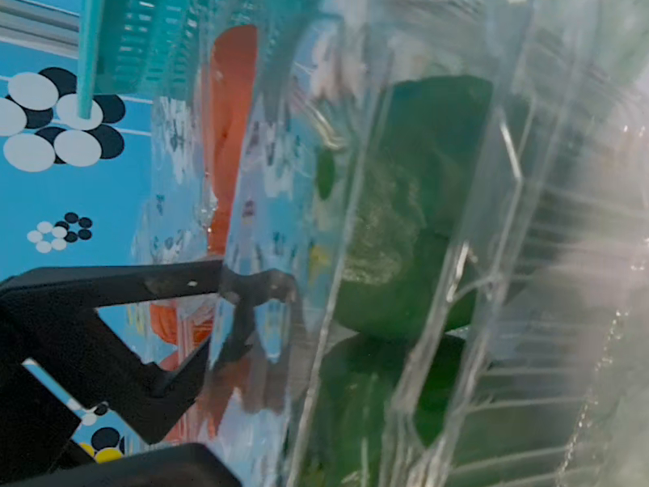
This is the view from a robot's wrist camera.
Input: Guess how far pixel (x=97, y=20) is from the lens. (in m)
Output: 0.293 m.
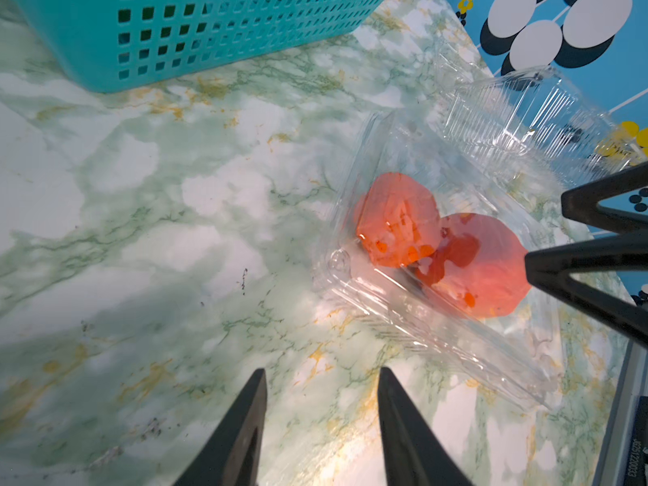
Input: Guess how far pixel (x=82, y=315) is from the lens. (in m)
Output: 0.128 m.
